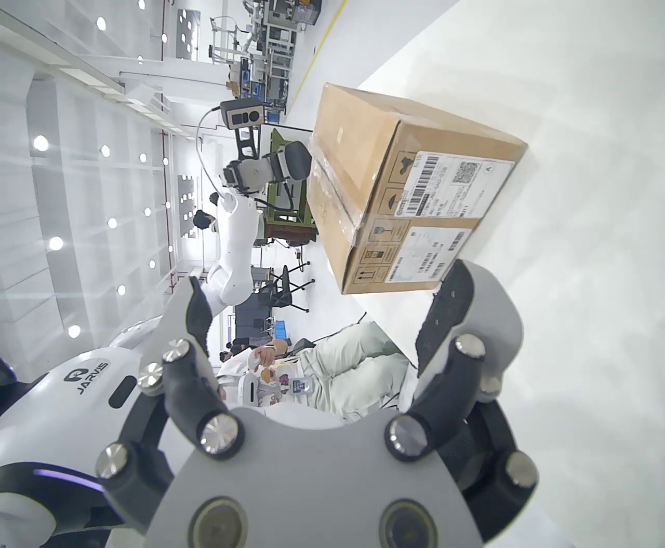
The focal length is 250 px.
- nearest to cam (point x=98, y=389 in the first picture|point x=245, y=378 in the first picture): point x=98, y=389 in the first picture
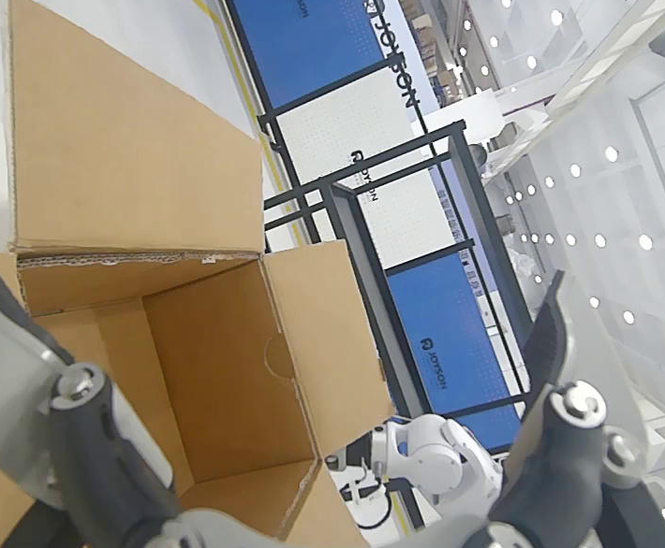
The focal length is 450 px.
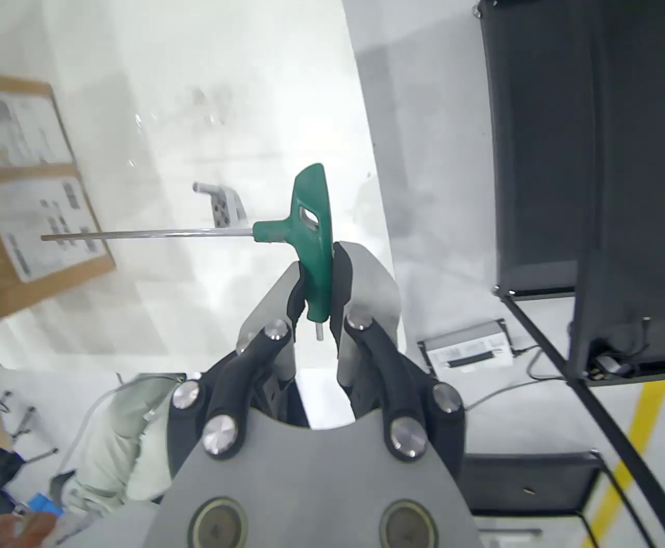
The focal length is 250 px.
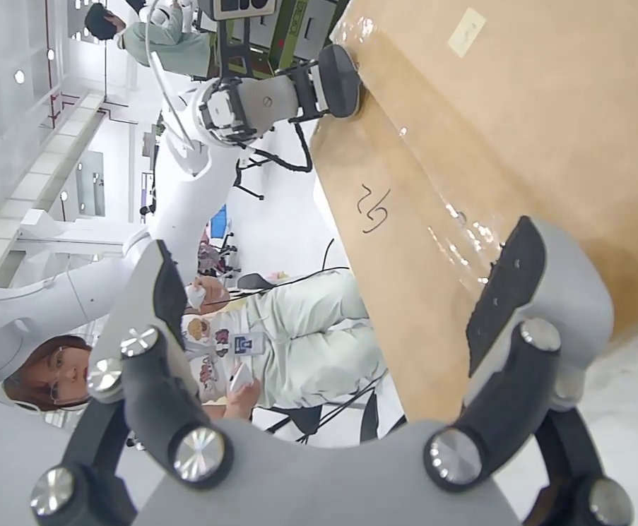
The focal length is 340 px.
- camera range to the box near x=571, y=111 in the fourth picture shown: 11.7 cm
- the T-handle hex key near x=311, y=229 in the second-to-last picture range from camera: 11.1 cm
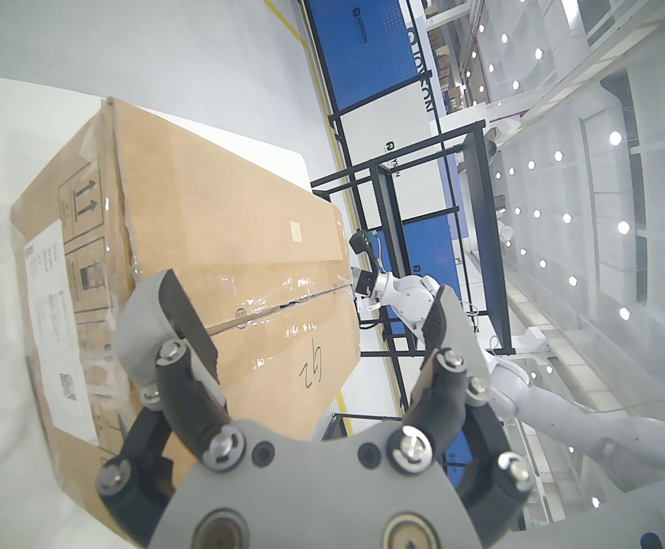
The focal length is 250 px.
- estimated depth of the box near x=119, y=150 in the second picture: 24.7 cm
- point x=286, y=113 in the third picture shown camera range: 21.3 cm
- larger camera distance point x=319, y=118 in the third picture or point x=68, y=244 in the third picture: point x=68, y=244 in the third picture
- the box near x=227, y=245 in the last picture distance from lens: 15.2 cm
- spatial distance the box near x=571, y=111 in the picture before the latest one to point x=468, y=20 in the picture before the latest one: 8.7 cm
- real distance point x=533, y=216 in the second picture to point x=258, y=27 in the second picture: 443.6 cm
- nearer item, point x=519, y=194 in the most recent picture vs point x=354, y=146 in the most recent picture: point x=354, y=146 in the most recent picture
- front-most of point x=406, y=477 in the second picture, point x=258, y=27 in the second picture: point x=406, y=477 in the second picture
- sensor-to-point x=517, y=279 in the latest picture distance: 489.8 cm
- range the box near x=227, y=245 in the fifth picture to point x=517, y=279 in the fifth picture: 627.6 cm
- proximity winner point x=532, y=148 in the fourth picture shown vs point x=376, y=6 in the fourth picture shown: point x=532, y=148 in the fourth picture shown
